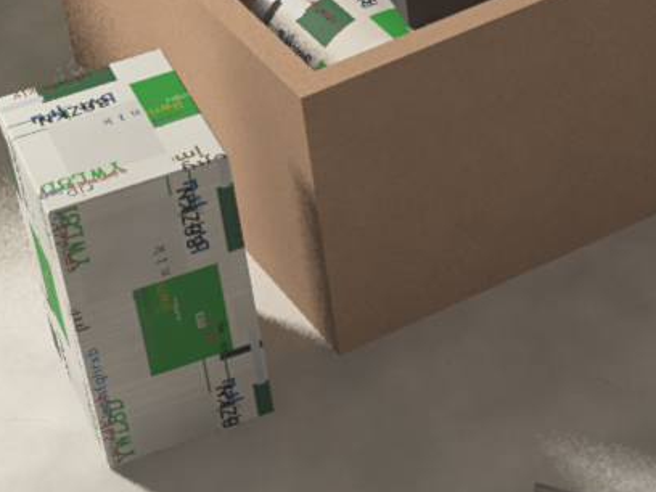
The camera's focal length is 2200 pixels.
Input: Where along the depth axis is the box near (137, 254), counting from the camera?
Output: about 75.9 cm
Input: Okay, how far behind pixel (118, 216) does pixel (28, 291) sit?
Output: about 15.0 cm
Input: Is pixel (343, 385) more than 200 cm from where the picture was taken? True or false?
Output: false
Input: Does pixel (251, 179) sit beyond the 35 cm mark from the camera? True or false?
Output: true
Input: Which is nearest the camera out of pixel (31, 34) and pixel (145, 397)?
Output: pixel (145, 397)
